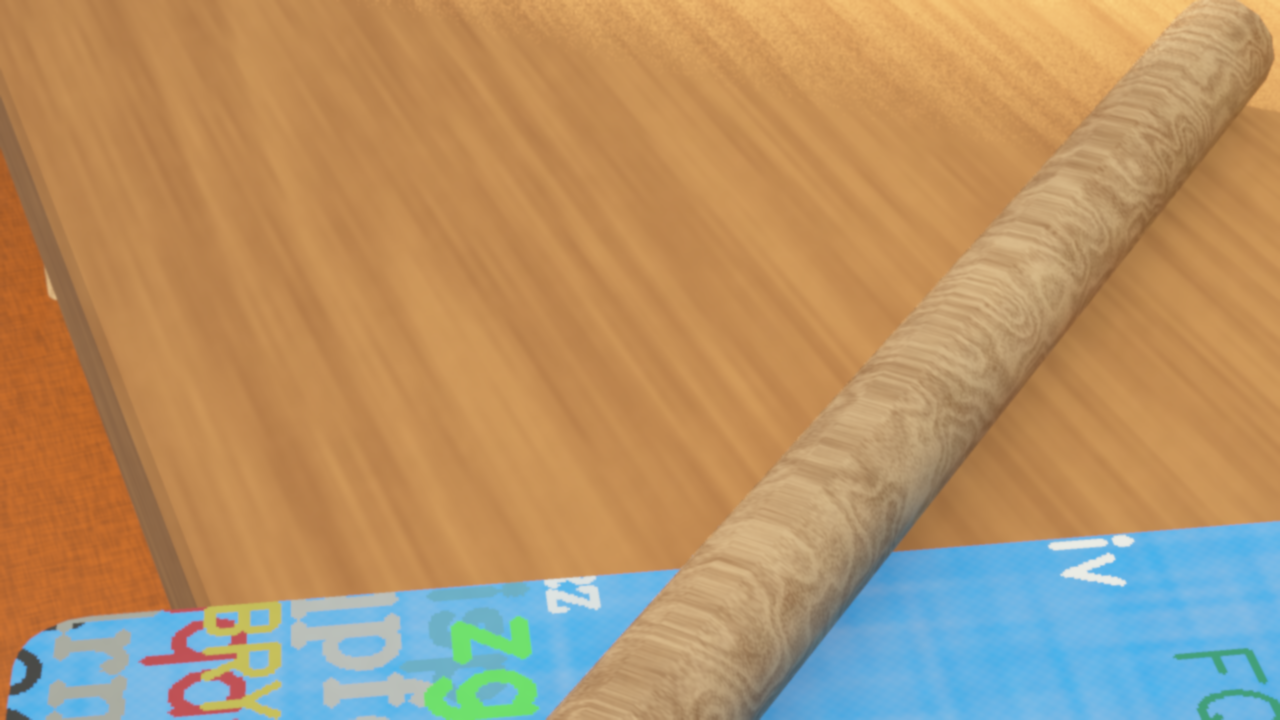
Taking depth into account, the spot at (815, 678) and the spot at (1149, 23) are 26.7 centimetres apart.
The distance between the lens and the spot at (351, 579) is 44.0 centimetres.
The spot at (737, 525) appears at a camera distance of 41.0 centimetres.
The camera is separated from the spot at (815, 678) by 41.5 centimetres.
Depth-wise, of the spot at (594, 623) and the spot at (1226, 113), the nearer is the spot at (594, 623).
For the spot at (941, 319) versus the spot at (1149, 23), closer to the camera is the spot at (941, 319).
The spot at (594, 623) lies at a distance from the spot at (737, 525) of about 3.4 centimetres.
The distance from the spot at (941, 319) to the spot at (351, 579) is 11.6 centimetres.
